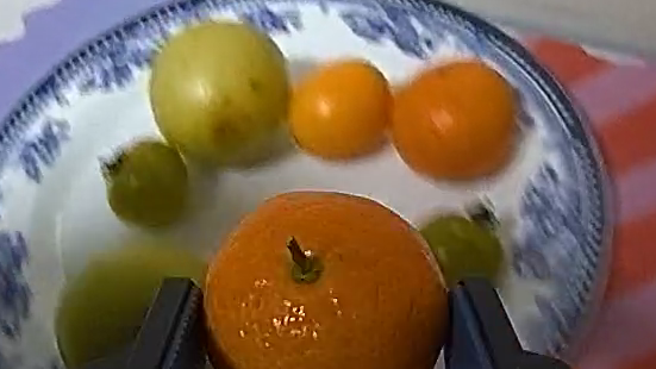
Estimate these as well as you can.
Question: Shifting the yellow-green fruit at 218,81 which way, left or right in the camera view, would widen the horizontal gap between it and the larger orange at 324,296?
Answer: left

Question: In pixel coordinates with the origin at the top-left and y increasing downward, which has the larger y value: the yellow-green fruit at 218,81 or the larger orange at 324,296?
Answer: the larger orange

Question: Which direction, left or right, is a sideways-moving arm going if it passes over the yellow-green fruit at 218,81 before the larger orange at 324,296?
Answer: right

